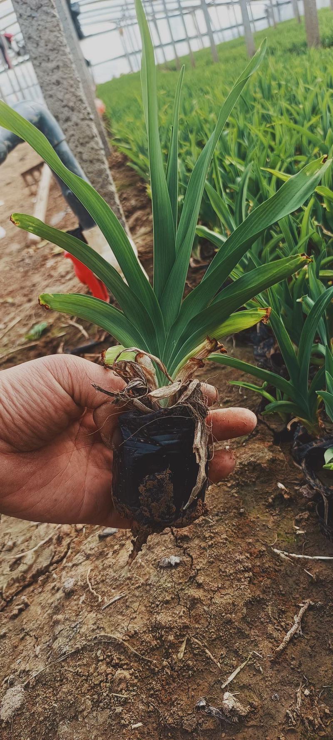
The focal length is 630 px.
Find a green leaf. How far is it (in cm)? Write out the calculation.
Location: (195, 200)
Endpoints: (166, 325), (264, 43)
Apparent size = sqrt((264 - 166)^2 + (325 - 43)^2) = 299 px
Real size ≈ 17.9 cm
Depth = focal length * real size / apparent size = 630 * 17.9 / 299 = 37.7 cm
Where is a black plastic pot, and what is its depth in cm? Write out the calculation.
Location: (156, 469)
Endpoints: (155, 411), (157, 530)
Apparent size = sqrt((157 - 155)^2 + (530 - 411)^2) = 119 px
Real size ≈ 6.7 cm
Depth = focal length * real size / apparent size = 630 * 6.7 / 119 = 35.5 cm
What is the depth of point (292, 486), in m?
0.452
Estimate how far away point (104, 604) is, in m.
0.427
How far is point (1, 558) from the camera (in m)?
0.519
